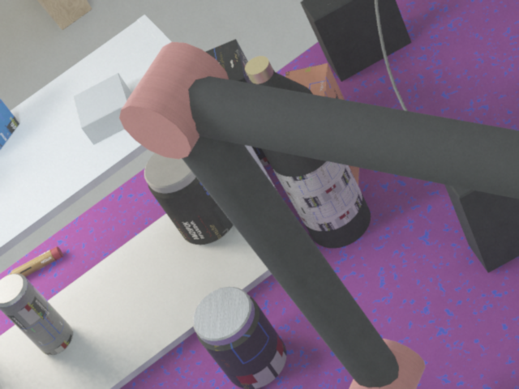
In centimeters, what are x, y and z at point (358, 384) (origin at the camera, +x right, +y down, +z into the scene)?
(10.2, 19.8, 112.7)

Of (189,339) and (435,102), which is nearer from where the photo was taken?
(189,339)

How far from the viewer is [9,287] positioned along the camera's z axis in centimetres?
143.9

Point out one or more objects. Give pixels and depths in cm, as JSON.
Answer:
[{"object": "box", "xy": [102, 108], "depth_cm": 126.7}]

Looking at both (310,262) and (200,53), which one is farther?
(310,262)

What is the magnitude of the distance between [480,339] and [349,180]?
0.267 m

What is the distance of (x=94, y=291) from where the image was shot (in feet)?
5.140

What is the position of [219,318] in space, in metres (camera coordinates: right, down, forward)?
(-0.048, 0.150, 1.304)

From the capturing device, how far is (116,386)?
4.748 feet

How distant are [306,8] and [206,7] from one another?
6.337ft

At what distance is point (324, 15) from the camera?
1572 mm

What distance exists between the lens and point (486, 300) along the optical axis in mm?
1324

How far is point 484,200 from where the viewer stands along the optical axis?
1.255m

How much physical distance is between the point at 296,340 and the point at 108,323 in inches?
11.32

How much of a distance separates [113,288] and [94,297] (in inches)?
1.19

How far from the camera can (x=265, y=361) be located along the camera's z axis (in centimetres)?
133.5

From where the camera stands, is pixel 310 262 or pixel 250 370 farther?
pixel 250 370

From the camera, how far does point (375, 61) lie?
65.28 inches
